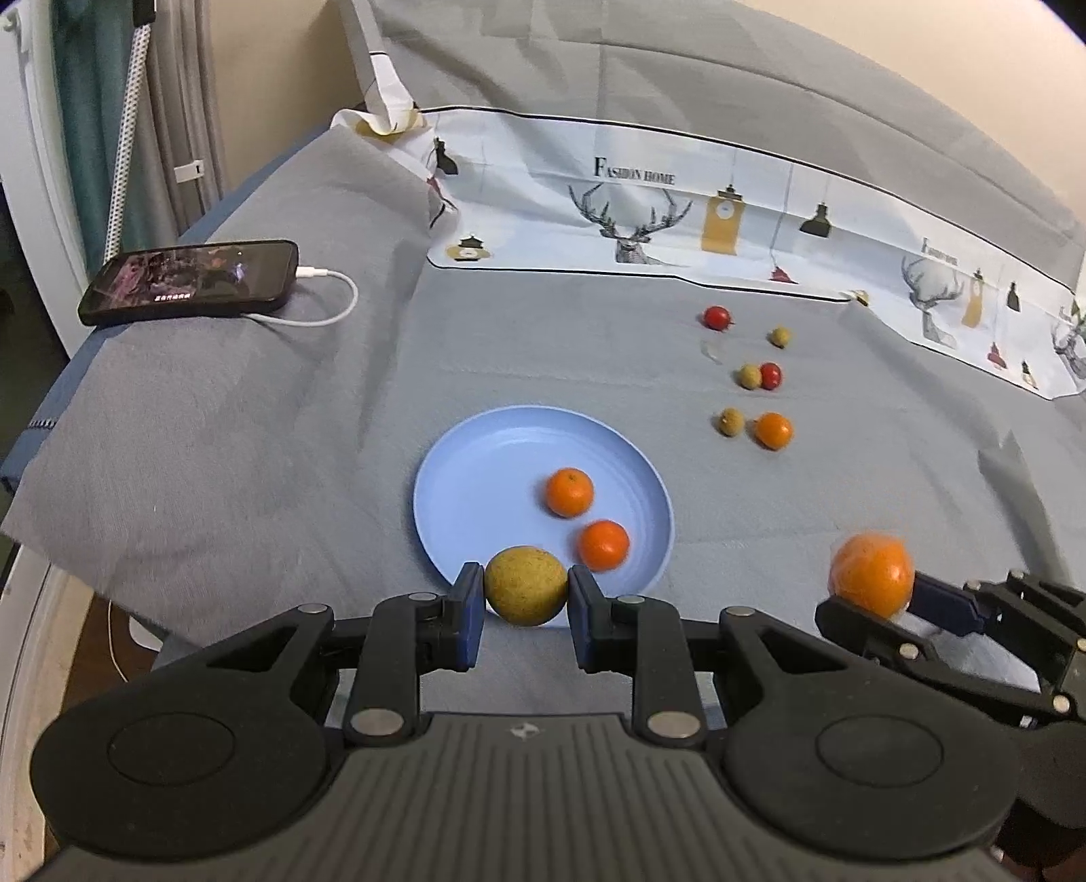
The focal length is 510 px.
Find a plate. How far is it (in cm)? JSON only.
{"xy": [474, 474], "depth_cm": 40.0}
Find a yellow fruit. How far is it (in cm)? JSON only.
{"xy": [525, 585], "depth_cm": 12.9}
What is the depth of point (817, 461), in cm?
47.5
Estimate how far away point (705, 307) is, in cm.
62.2
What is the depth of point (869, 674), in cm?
6.3
